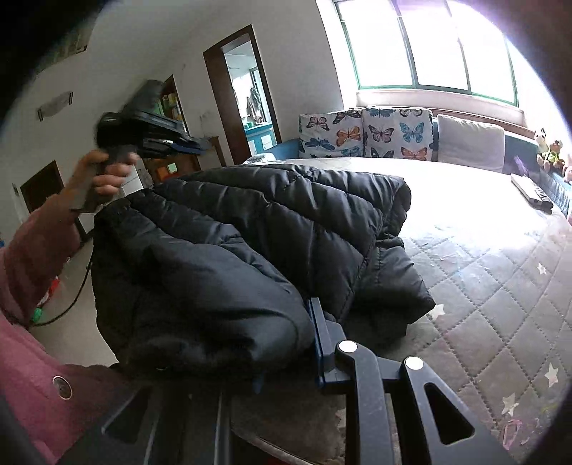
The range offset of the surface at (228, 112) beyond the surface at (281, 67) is 0.78 metres.
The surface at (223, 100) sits 2.27 metres from the camera.
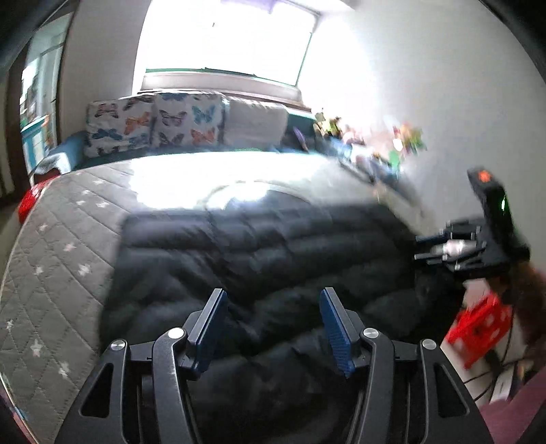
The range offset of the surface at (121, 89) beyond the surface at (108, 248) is 0.91 metres.
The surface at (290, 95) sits 2.56 metres from the camera.
